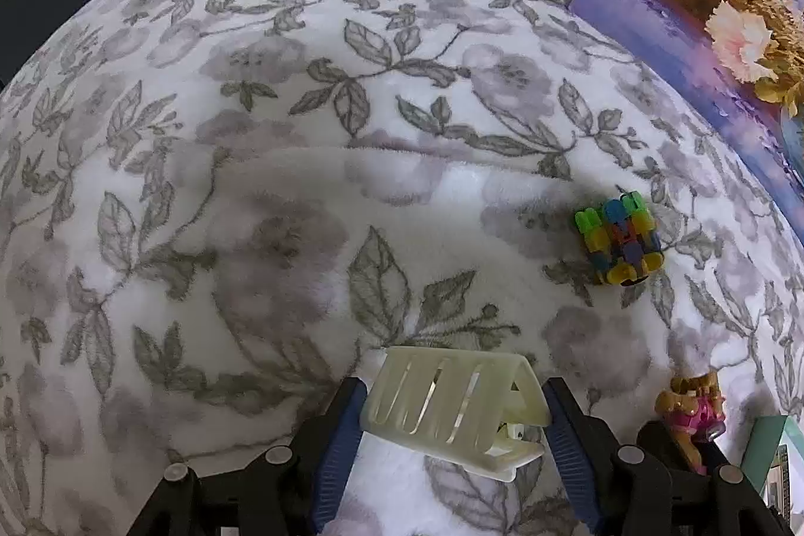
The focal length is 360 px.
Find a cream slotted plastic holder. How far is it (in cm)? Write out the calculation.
Pixel: (452, 409)
Edges: (442, 459), (482, 351)
Span in the image = √((482 − 442)² + (459 − 351)²) = 115 px
Actual span ≈ 3.1 cm
Distance from the camera = focal length × actual span ÷ span in the image = 360 × 3.1 ÷ 115 = 9.7 cm
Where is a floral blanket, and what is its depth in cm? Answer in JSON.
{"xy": [275, 181], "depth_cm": 14.6}
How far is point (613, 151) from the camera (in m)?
0.209
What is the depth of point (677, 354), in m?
0.182
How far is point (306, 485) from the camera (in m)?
0.068
